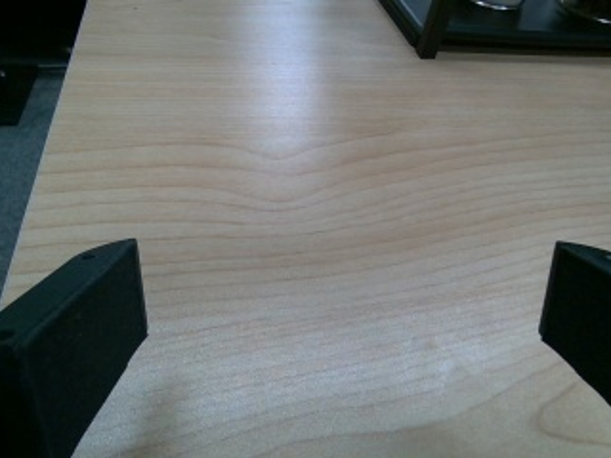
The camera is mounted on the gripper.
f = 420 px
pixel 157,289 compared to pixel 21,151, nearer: Pixel 157,289.
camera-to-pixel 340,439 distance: 0.108 metres.
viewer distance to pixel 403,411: 0.114 metres.
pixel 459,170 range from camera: 0.185 metres.
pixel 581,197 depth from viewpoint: 0.183 metres.
